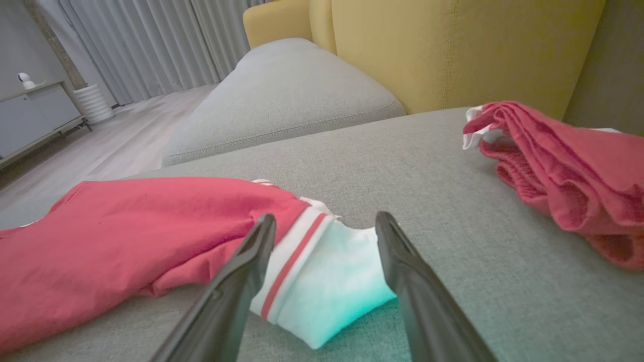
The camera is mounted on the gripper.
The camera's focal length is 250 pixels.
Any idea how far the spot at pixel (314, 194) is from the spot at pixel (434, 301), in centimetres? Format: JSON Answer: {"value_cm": 15.8}
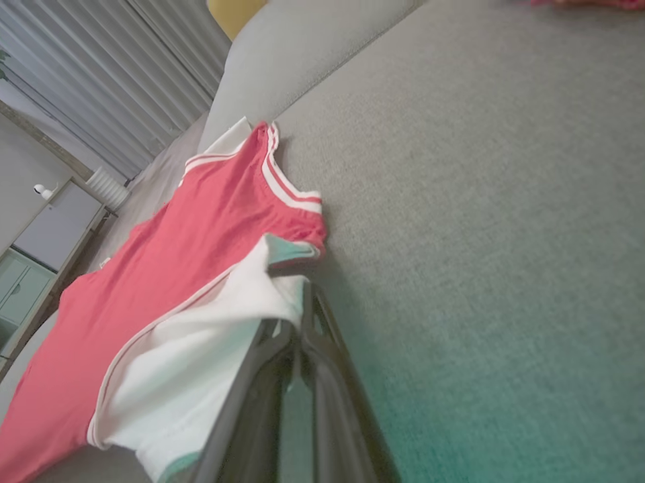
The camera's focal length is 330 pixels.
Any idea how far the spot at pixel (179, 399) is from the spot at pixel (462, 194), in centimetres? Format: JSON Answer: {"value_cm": 15.7}
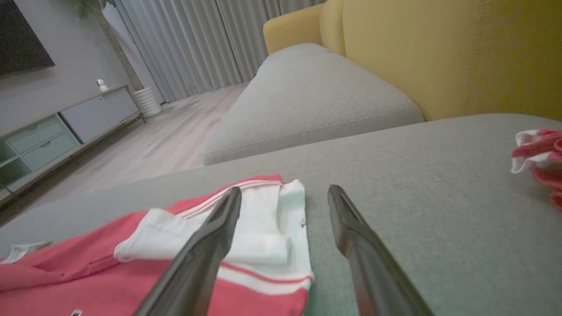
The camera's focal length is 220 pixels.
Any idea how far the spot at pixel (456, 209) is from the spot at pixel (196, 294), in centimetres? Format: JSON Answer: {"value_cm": 20.7}
